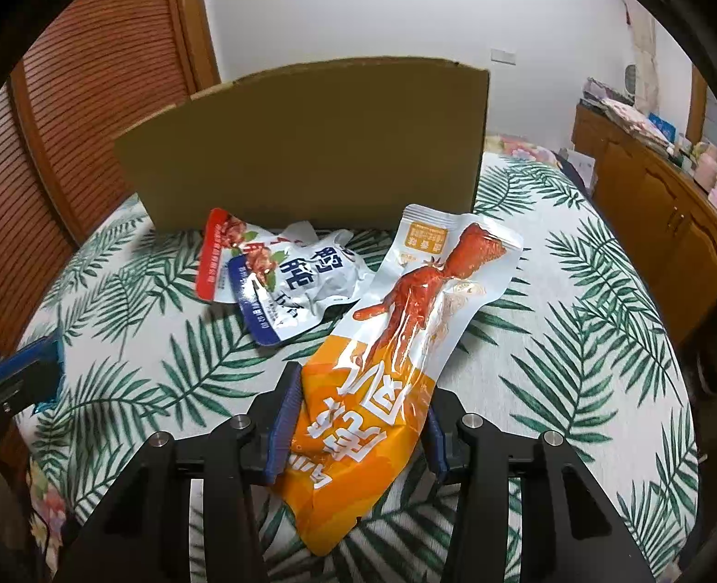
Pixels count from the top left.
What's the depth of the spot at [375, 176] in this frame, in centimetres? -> About 17.3 centimetres
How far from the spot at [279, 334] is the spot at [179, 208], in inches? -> About 6.8 inches
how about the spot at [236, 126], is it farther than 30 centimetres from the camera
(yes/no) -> No
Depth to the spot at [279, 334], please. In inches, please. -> About 5.9 inches
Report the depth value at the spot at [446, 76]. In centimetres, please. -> About 11.4 centimetres
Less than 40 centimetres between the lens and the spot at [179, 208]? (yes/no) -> Yes
